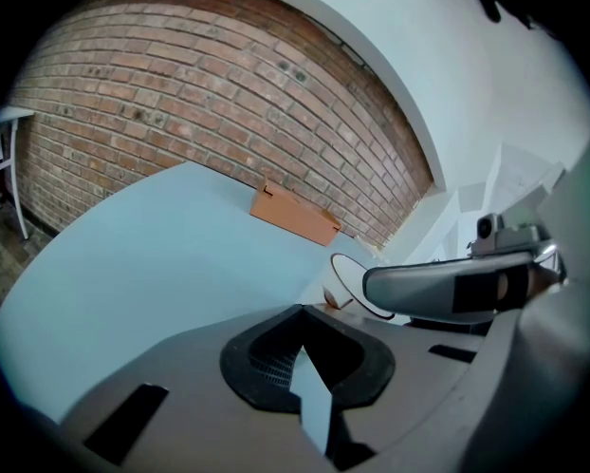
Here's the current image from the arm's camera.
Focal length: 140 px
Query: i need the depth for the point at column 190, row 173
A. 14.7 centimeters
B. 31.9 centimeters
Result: B. 31.9 centimeters
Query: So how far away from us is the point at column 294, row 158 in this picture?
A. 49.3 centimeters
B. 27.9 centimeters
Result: A. 49.3 centimeters
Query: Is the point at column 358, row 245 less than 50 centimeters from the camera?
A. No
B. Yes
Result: A. No
